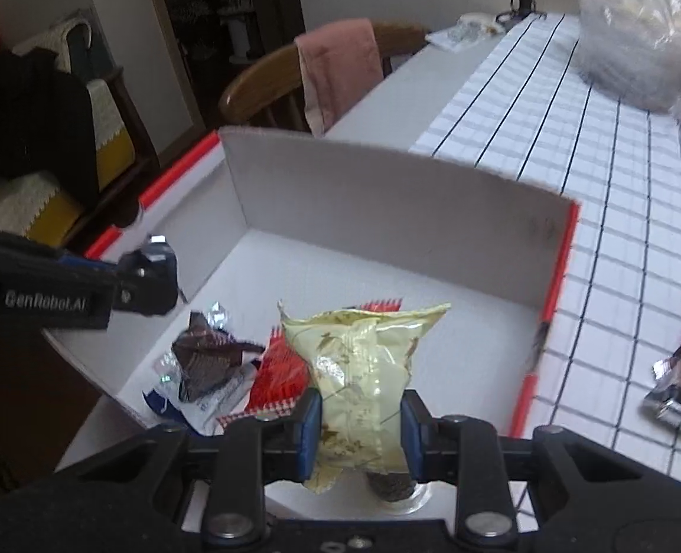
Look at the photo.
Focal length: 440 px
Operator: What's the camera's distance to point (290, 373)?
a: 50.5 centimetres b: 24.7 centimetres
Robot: b
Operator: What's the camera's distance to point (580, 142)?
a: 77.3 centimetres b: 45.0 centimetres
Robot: b
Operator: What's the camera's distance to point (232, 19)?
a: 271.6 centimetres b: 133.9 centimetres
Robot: a
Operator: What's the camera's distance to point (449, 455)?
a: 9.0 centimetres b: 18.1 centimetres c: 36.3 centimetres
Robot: a
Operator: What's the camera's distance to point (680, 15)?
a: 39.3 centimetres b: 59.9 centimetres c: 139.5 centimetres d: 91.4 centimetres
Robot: a
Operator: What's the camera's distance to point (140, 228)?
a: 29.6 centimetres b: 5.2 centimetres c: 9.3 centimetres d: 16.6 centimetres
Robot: a
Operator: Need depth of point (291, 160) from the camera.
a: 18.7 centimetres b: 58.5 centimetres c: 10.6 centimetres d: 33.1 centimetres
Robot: d
